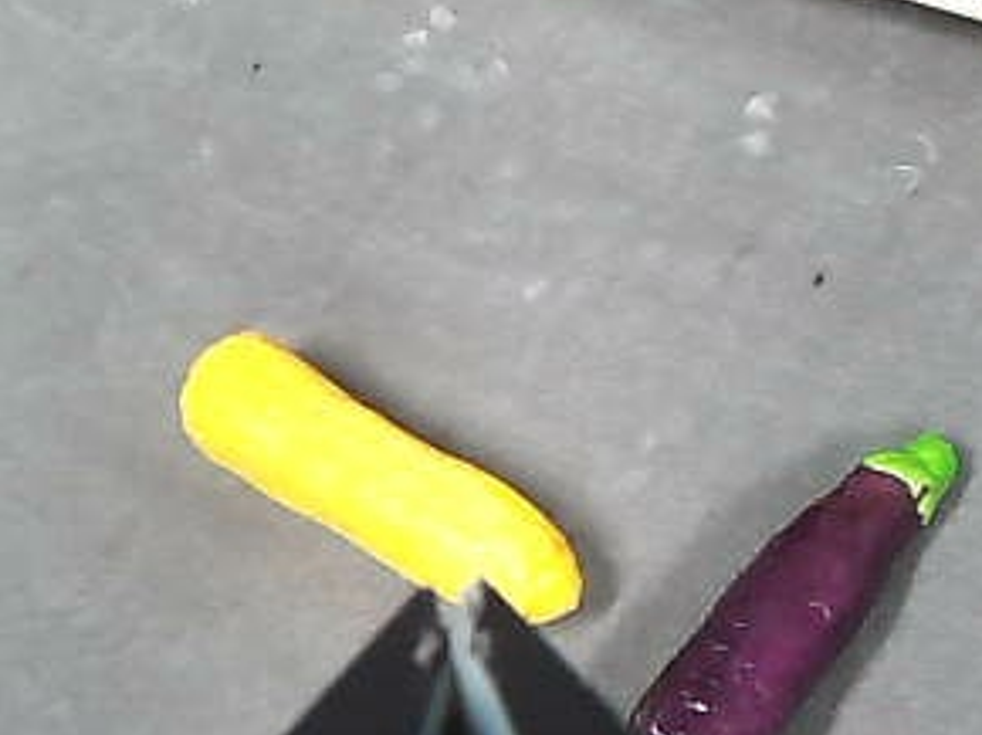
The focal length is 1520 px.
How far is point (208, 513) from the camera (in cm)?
45.4
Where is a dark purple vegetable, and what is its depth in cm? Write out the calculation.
Position in the image: (719, 706)
Edge pixels: (746, 569), (851, 637)
Apparent size = √((851 − 746)² + (637 − 569)²) = 125 px
Actual size ≈ 3.0 cm
Distance from the camera = focal length × actual size ÷ apparent size = 1520 × 3.0 ÷ 125 = 36.5 cm
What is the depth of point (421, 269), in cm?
48.5
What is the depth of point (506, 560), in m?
0.398
